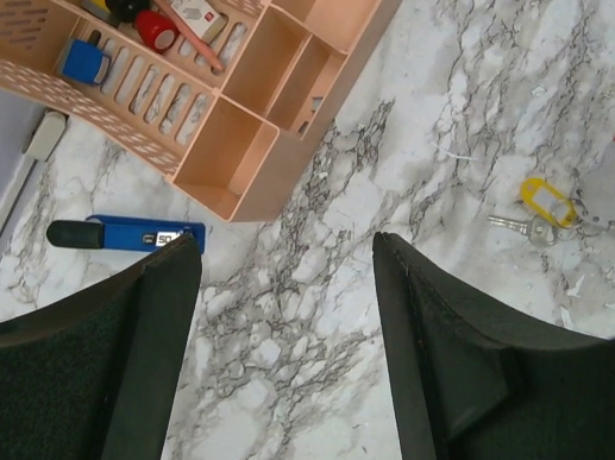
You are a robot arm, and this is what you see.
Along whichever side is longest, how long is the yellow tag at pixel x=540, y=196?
Roughly 47 mm
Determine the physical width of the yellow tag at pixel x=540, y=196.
Roughly 23 mm
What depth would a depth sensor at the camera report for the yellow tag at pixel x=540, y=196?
Roughly 366 mm
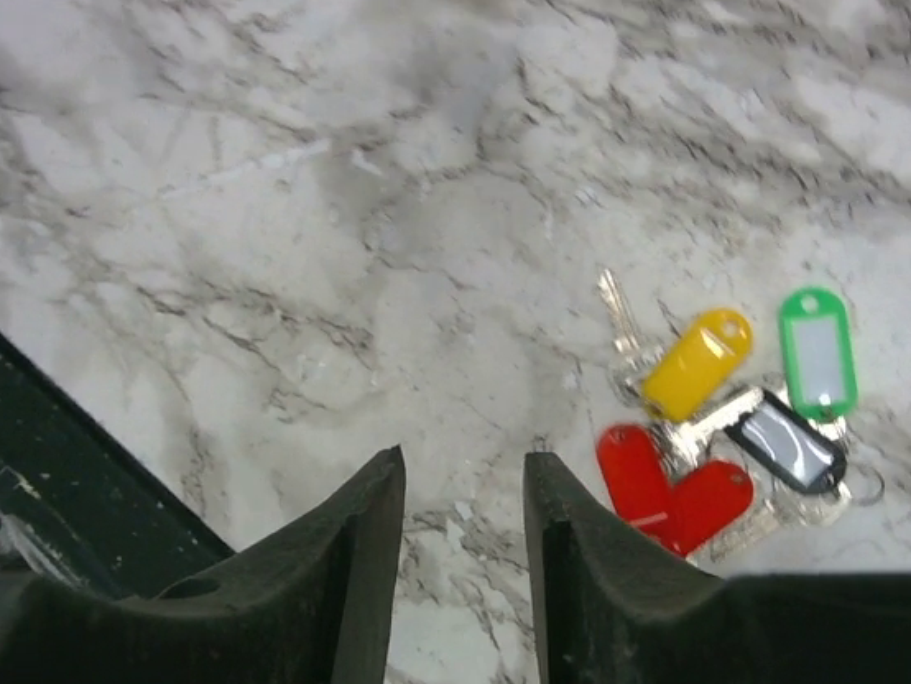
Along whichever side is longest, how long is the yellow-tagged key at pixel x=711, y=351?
Roughly 45 mm
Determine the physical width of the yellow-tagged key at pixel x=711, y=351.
Roughly 21 mm
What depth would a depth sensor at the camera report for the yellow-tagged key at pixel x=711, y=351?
Roughly 235 mm
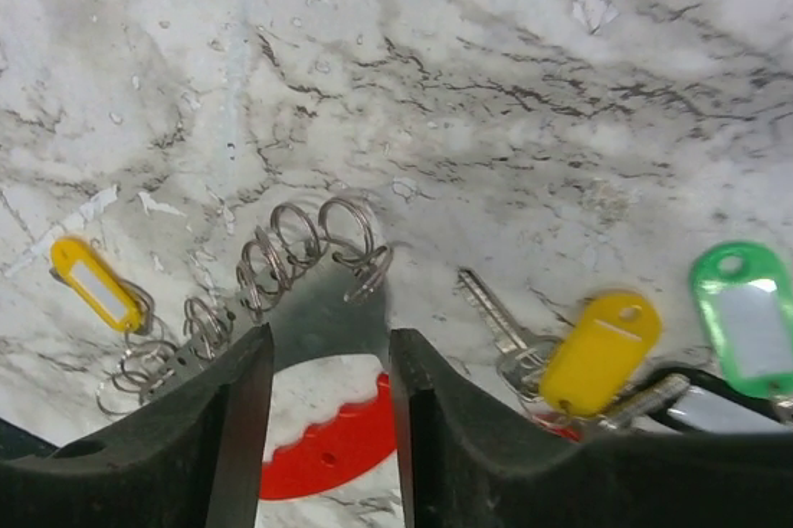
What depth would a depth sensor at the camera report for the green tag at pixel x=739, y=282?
Roughly 151 mm
